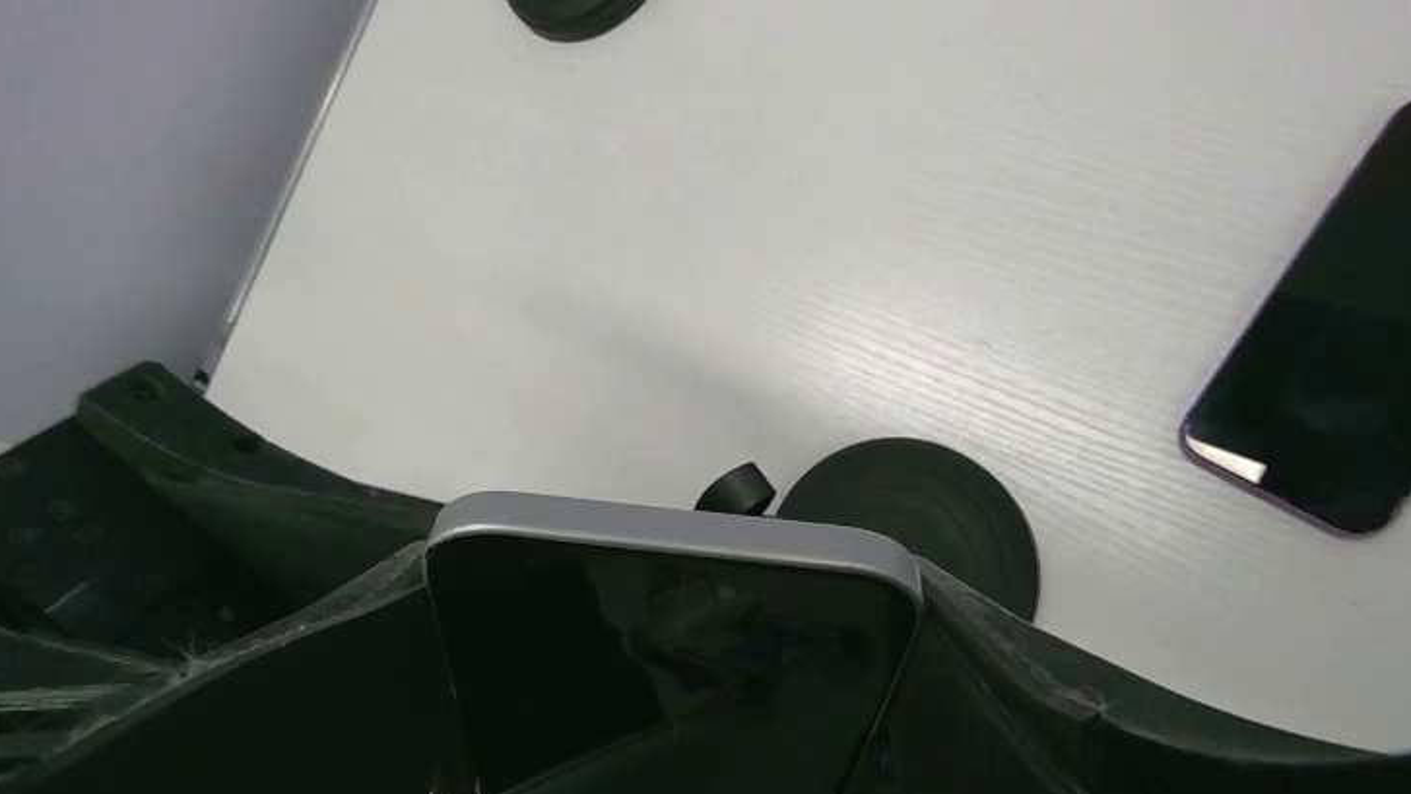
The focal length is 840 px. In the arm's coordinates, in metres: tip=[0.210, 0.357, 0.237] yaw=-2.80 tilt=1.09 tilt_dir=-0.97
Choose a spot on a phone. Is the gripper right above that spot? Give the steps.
Phone: at (1359, 369)
Where the gripper would land: (668, 564)
Offset right in the image ≈ 0.155 m
Offset up in the image ≈ 0.071 m
Image right, in the arm's axes = (cos(yaw), sin(yaw)) = (cos(-2.80), sin(-2.80)) = (-0.942, -0.335)
Image up, in the arm's axes = (-sin(yaw), cos(yaw)) = (0.335, -0.942)
Move = offset right · image right + offset up · image up = 0.155 · (-0.942, -0.335) + 0.071 · (0.335, -0.942) = (-0.122, -0.119) m
Goal = tip + move = (0.210, 0.357) + (-0.122, -0.119) = (0.088, 0.238) m
Distance to move = √((-0.122)² + (-0.119)²) = 0.170 m
Lined up (within 0.02 m)? 0.170 ≥ 0.02, so no
